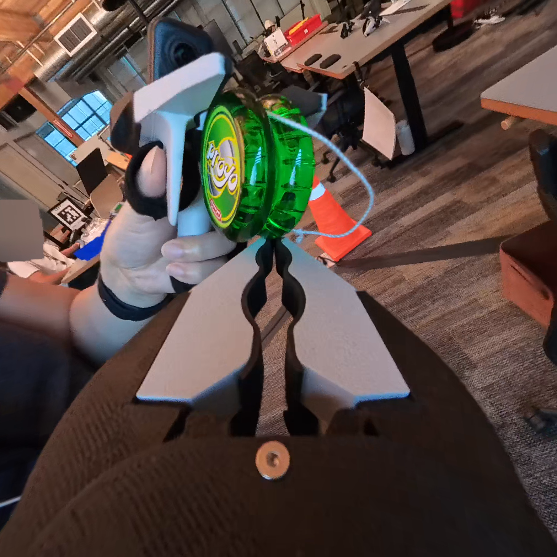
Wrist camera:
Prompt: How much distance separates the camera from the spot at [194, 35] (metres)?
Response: 0.188 metres

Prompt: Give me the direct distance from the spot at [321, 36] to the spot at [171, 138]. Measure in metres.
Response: 3.881 metres

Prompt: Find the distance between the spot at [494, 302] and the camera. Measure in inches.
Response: 46.9 inches

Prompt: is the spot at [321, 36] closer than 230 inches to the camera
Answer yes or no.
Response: yes

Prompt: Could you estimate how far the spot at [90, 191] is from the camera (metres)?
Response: 2.036 metres

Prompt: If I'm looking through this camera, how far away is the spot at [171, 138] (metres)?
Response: 0.114 metres

